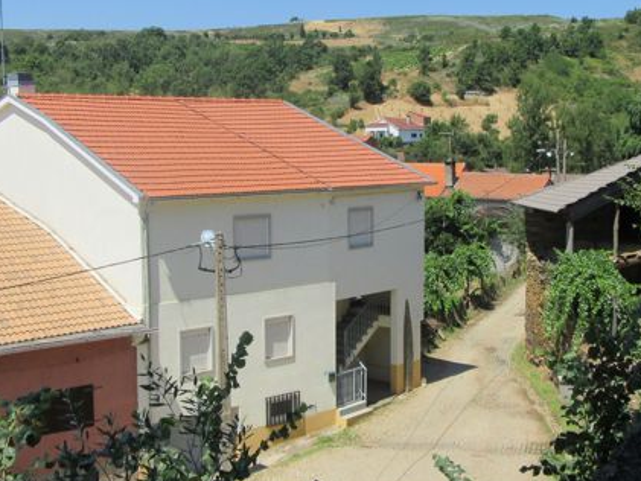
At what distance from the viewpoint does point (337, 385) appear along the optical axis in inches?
788

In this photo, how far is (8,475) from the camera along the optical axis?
3.42 meters

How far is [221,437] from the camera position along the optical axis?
358 cm

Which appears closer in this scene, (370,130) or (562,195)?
(562,195)

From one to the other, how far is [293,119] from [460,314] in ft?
34.6

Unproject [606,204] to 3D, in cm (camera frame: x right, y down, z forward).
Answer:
(667, -83, 1936)

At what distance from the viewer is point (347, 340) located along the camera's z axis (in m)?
21.4

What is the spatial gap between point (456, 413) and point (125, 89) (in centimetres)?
5433

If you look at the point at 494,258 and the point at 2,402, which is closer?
the point at 2,402

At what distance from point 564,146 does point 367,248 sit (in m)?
32.1

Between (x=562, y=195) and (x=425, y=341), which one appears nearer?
(x=562, y=195)

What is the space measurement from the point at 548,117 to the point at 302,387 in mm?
46006

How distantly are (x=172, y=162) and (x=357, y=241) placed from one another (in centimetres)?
488

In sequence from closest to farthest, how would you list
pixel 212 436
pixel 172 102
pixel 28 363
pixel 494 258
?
pixel 212 436 < pixel 28 363 < pixel 172 102 < pixel 494 258

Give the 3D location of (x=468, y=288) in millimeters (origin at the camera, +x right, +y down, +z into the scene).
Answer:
(5598, 1813, 31719)

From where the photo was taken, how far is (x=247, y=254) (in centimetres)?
1803

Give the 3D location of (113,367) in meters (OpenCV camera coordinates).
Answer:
(-3.87, 2.38, 16.01)

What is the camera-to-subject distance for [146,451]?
3.46 meters

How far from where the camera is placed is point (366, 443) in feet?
61.3

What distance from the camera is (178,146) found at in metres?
19.0

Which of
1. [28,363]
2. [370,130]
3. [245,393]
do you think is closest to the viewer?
[28,363]

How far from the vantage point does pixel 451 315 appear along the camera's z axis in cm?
2913

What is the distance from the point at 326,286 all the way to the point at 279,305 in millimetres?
1440
